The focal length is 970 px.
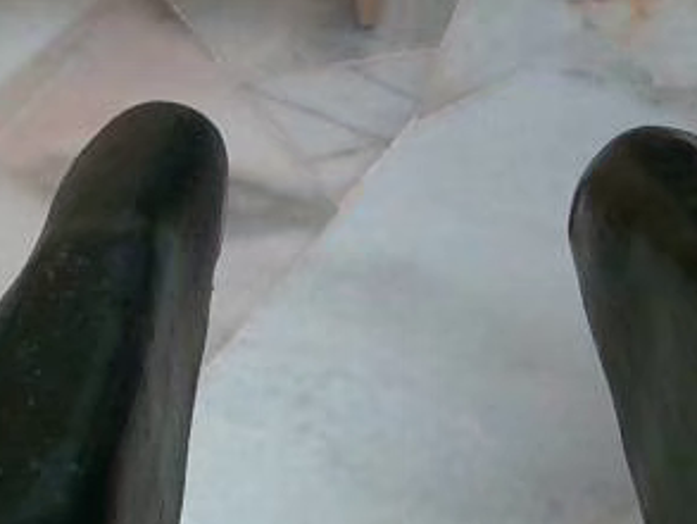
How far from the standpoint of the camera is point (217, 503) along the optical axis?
65.1 cm

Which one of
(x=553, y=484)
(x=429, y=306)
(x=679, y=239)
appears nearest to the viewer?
(x=679, y=239)

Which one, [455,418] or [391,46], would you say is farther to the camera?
[391,46]

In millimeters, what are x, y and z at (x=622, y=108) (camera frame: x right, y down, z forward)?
(220, -123, 765)

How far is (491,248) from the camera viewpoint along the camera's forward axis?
71.8cm

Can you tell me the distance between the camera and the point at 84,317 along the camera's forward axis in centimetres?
6.6

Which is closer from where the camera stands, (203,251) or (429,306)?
(203,251)

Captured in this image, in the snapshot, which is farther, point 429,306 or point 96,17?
point 96,17

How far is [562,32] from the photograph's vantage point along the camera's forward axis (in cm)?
80.6

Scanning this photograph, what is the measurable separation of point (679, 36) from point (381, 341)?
36.6cm

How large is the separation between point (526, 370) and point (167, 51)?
1.361 ft

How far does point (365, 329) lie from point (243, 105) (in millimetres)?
228

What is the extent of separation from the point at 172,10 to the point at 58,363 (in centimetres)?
84.0

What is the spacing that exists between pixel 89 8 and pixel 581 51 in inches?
17.52

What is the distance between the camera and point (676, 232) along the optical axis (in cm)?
8.3

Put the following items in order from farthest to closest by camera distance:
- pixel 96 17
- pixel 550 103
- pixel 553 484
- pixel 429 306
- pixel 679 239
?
pixel 96 17 → pixel 550 103 → pixel 429 306 → pixel 553 484 → pixel 679 239

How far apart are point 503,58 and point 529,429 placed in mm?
315

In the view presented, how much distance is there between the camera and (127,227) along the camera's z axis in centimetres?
7.5

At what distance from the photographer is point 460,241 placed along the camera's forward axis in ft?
2.371

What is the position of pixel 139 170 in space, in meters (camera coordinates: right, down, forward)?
(-0.019, -0.008, 0.087)

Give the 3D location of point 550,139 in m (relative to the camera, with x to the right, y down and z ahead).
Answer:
(0.160, -0.097, 0.758)

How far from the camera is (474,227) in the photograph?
72.8 centimetres

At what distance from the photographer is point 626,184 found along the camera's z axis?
0.096 meters
